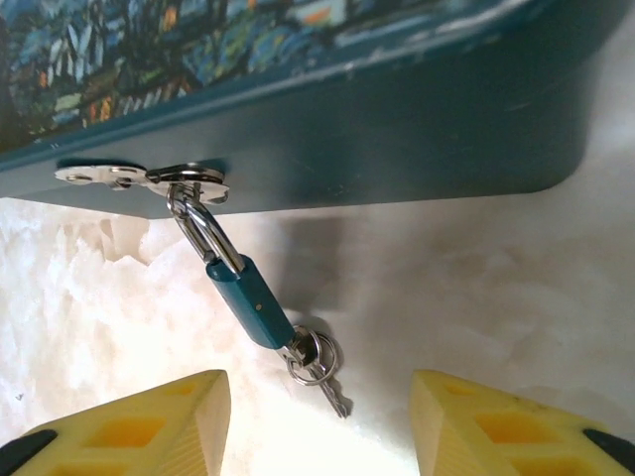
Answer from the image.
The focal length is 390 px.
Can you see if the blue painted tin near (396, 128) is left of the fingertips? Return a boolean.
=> false
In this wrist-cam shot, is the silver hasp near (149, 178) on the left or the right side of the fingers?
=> left
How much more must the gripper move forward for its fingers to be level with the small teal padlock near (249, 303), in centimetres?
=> 1.6
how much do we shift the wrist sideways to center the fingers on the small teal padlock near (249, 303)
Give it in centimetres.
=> 1.8 left
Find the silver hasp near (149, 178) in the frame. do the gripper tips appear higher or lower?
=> lower
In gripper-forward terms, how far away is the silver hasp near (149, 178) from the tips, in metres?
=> 0.010
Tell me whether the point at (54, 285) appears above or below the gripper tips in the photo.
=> above
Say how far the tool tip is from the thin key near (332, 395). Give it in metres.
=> 0.025
